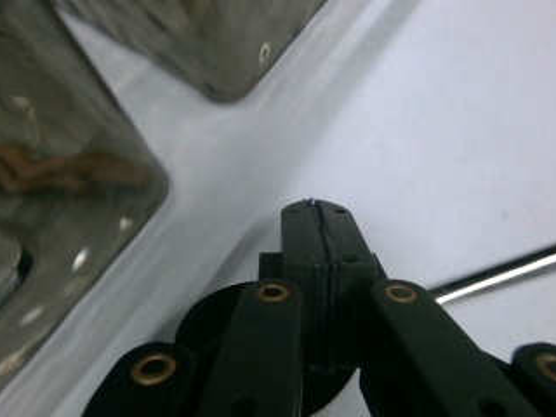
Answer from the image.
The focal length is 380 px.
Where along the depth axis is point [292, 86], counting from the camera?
13.1 cm
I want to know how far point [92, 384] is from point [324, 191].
8.7 cm
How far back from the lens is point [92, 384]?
10.4 cm
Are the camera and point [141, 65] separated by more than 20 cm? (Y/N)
N
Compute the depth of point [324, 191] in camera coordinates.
12.0 cm
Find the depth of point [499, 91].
12.9 cm
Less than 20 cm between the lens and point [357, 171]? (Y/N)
Y
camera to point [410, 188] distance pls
11.9 cm
